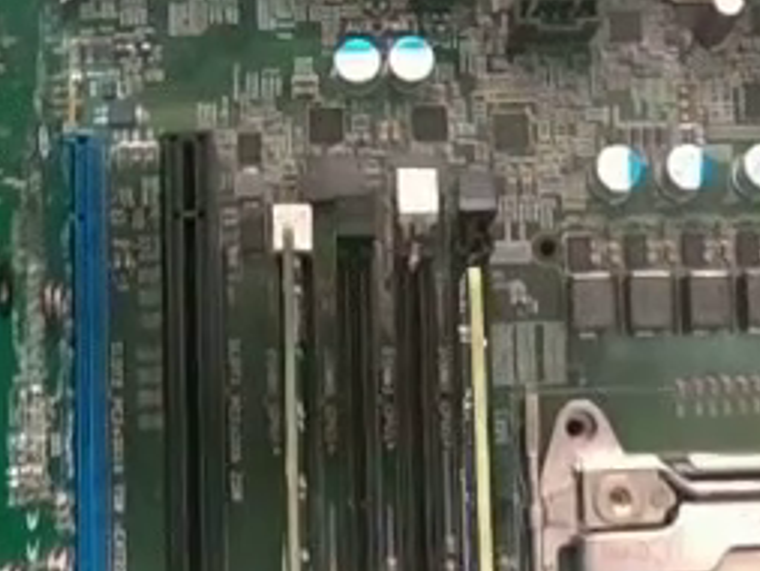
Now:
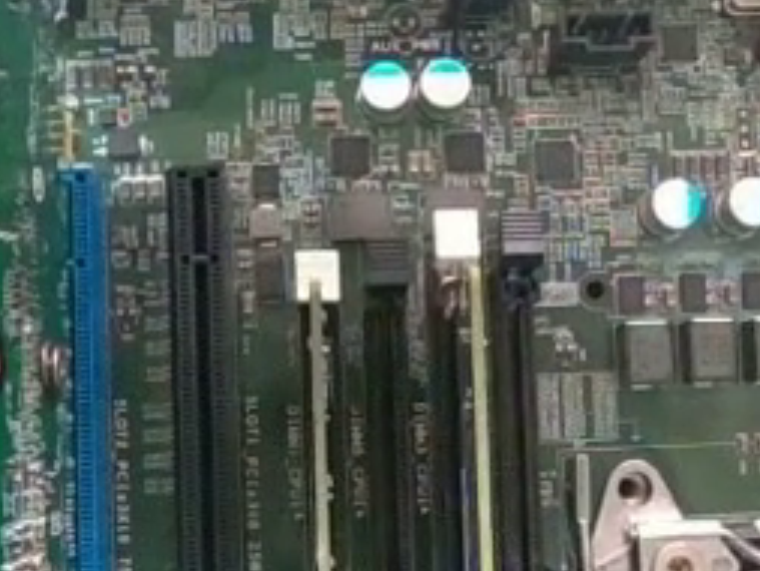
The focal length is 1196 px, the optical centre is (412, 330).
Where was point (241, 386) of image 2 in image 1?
[225, 330]
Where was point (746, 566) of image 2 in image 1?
[681, 497]
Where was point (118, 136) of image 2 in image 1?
[117, 107]
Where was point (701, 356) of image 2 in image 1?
[641, 307]
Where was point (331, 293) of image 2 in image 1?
[304, 242]
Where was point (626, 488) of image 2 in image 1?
[573, 426]
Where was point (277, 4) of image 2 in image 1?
out of view
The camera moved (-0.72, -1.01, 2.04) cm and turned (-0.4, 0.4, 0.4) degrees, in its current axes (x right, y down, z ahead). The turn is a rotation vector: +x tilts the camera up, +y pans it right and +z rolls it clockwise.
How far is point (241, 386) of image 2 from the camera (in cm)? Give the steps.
Same point in image 1: (225, 330)
Lens distortion: small
Without the rotation = (225, 330) rotated by (0.4, -0.4, -0.4) degrees = (216, 323)
Parallax in y = 323 - 386 = -63 px
Pixels from centre = 323 - 330 = -7 px
Depth = (focal length * move down - pixels from centre * move ahead) / parallax = (1196 * (-1.01) - (-7) * 2.04) / (-63) = (-1207.96 - (-14.28)) / (-63) = -1193.68 / (-63) = 18.9 cm
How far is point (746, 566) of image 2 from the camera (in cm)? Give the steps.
Same point in image 1: (681, 497)
Lens distortion: small
Without the rotation = (681, 497) rotated by (0.4, -0.4, -0.4) degrees = (673, 486)
Parallax in y = 486 - 566 = -80 px
Pixels from centre = 486 - 330 = 156 px
Depth = (focal length * move down - pixels from centre * move ahead) / parallax = (1196 * (-1.01) - 156 * 2.04) / (-80) = (-1207.96 - 318.24) / (-80) = -1526.2 / (-80) = 19.1 cm
